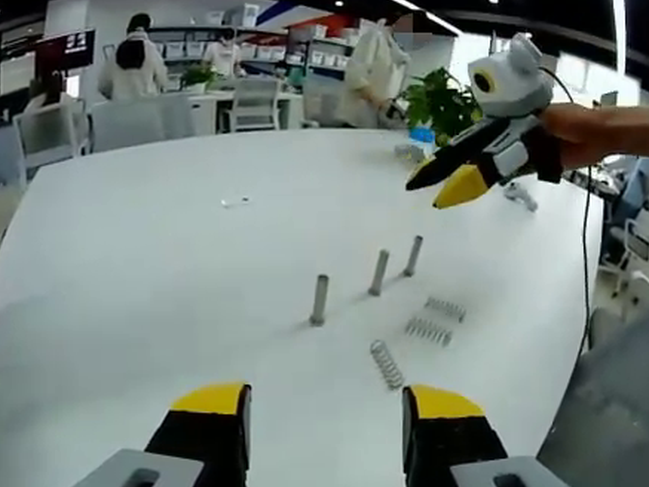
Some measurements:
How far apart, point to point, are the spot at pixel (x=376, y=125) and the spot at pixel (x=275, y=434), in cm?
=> Best guess: 171.0 centimetres.
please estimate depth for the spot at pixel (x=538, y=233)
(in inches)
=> I'd estimate 25.1 inches.
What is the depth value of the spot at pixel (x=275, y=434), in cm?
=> It's about 21.2 centimetres away.
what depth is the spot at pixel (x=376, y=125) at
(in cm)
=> Maybe 167.7 centimetres.
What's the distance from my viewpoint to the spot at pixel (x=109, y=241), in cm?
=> Maybe 40.4 centimetres.
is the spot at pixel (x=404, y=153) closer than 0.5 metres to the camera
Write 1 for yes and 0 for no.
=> 0
